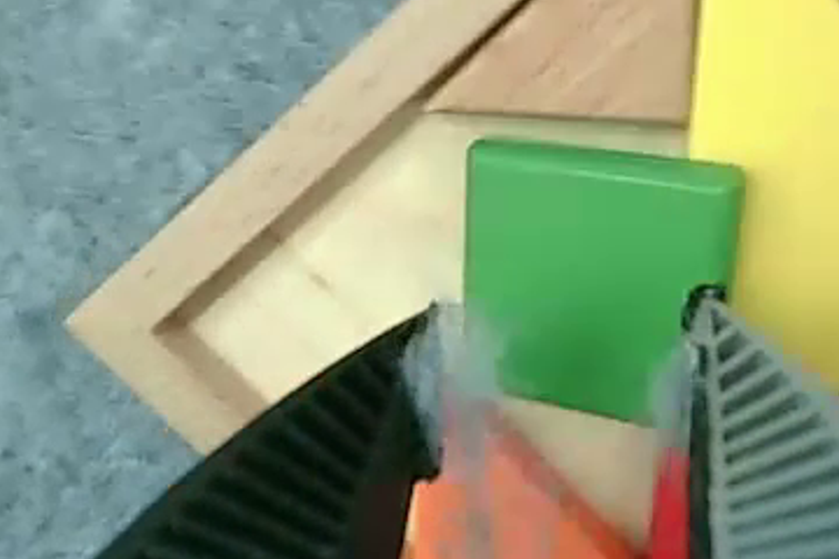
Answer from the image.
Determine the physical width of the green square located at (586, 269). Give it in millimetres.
The green square located at (586, 269): about 30 millimetres.
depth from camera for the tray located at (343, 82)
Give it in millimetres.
It's roughly 138 millimetres from the lens.
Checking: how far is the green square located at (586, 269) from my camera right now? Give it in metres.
I'd estimate 0.138 metres.
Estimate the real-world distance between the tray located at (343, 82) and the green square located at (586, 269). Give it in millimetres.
Around 40 millimetres, point to point.
